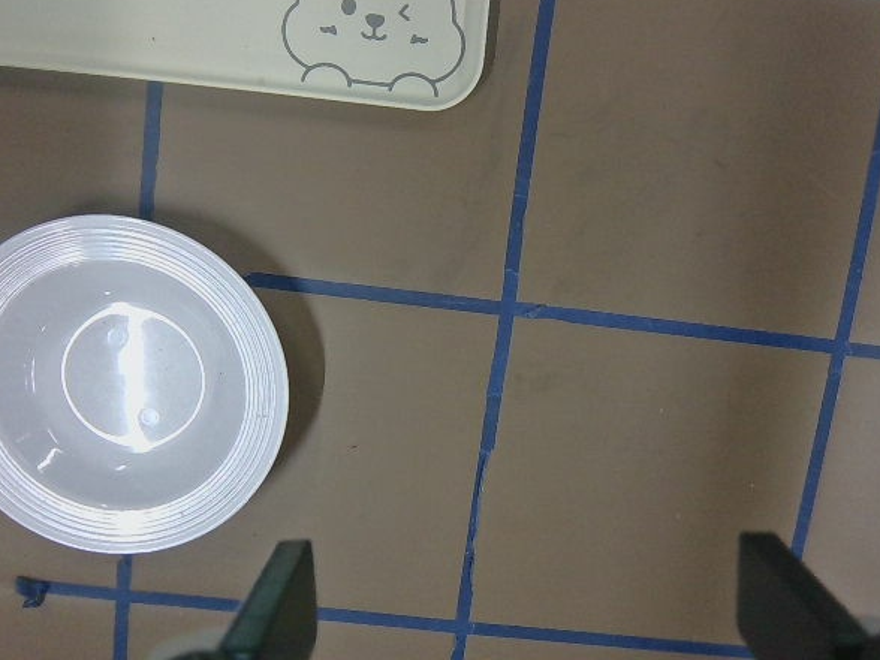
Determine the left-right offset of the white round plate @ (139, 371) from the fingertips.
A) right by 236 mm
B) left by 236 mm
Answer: B)
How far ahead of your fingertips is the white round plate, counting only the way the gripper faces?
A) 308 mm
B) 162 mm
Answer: A)
